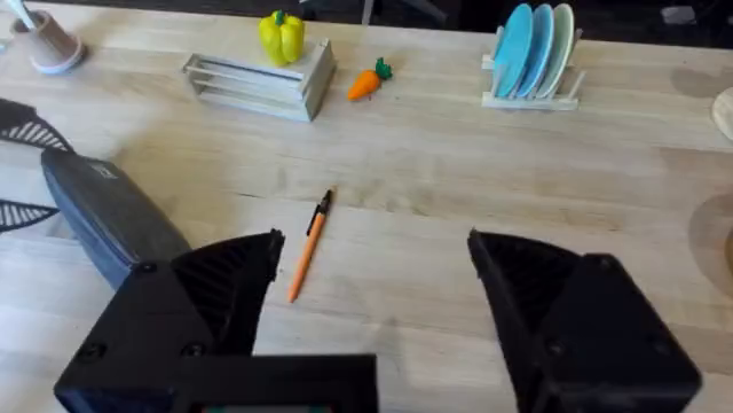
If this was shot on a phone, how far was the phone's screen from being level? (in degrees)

approximately 25°

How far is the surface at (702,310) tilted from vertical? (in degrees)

approximately 90°

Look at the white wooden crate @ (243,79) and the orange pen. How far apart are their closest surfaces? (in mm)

approximately 111 mm

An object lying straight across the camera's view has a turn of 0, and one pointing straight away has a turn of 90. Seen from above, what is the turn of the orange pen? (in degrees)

approximately 74°

